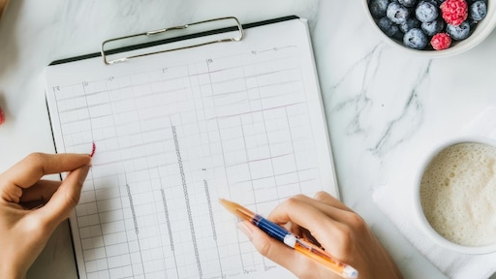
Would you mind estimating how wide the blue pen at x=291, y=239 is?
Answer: 0.4in
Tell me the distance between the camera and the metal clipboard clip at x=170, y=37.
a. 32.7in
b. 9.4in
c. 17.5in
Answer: a
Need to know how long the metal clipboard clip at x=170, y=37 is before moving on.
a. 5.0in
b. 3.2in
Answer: a
